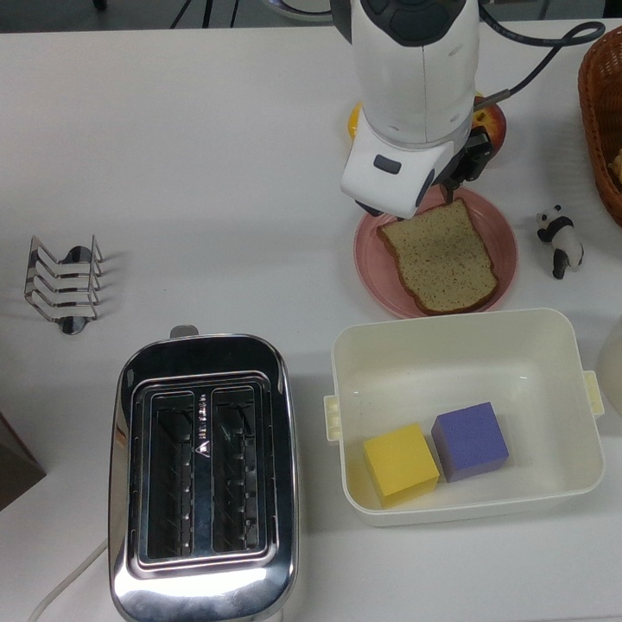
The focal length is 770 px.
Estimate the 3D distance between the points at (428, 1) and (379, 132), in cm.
13.5
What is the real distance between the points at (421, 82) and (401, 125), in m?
0.07
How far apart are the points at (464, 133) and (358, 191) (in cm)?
9.6
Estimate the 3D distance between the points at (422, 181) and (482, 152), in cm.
14.5
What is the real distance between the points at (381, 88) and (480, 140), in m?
0.22
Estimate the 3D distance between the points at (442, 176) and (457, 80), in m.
0.16
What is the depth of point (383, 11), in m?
0.47
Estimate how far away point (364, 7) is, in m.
0.47
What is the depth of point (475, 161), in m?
0.73
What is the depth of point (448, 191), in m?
0.78
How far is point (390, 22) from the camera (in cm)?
46.8
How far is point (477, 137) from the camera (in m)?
0.72
